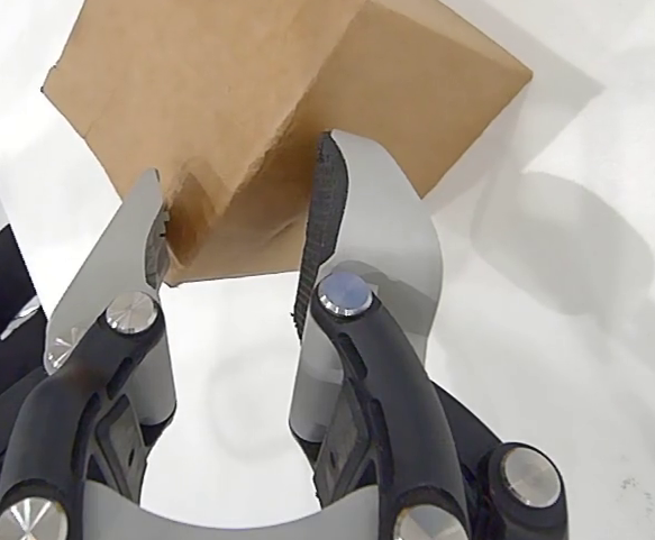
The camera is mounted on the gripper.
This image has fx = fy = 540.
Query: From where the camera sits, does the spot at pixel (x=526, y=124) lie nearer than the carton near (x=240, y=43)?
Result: No
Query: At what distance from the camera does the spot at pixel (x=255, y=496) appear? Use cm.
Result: Around 23.3 cm
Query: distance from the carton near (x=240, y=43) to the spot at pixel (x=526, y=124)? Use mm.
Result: Around 85 mm
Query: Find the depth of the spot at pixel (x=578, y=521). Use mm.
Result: Around 153 mm
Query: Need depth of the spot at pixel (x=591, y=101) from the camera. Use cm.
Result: Around 14.0 cm
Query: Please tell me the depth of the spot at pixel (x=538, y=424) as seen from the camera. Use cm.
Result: Around 15.7 cm
